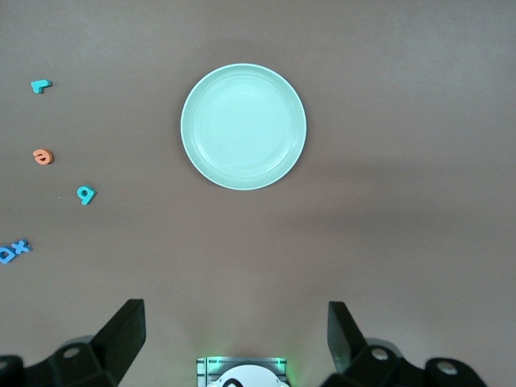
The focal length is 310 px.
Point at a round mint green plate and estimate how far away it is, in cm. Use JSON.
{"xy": [243, 118], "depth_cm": 50.8}
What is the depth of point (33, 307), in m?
0.62
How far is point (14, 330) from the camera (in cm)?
63.2
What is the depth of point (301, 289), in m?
0.62
